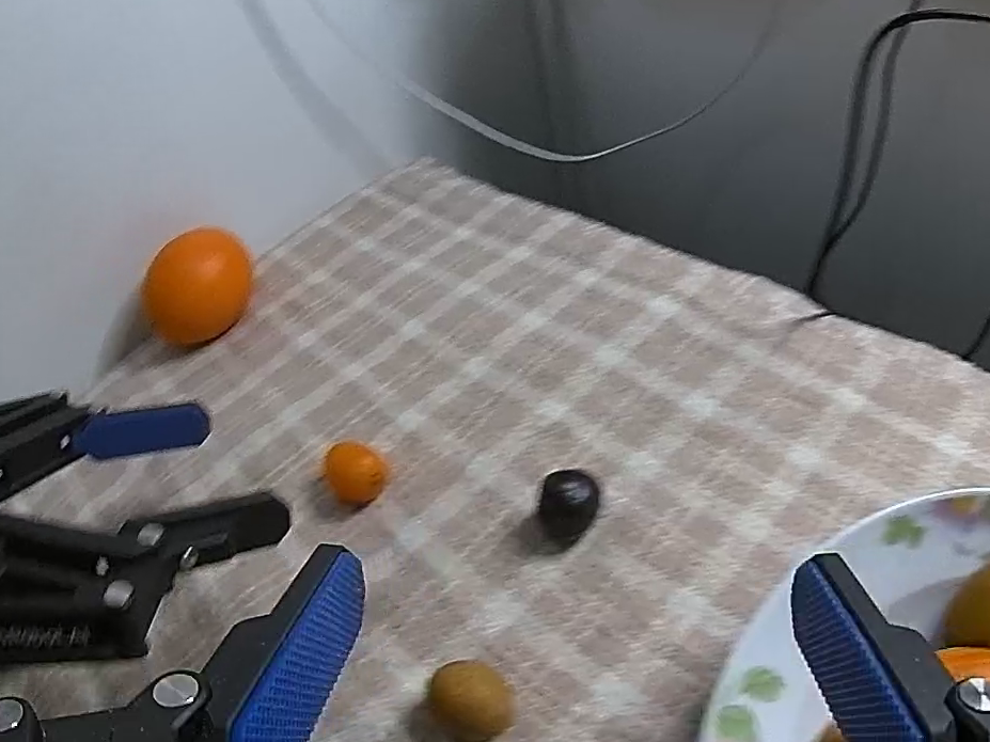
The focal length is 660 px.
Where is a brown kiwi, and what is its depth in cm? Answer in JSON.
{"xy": [470, 701], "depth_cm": 17.5}
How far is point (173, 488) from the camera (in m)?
0.270
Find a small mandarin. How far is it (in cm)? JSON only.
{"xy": [355, 472], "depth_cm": 24.9}
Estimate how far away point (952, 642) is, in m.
0.164
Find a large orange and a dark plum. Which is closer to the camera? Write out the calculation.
Large orange: pixel (198, 285), depth: about 32.8 cm
Dark plum: pixel (568, 504), depth: about 22.3 cm
Comparison: 22.3 < 32.8
Closer: dark plum
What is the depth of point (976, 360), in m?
0.393
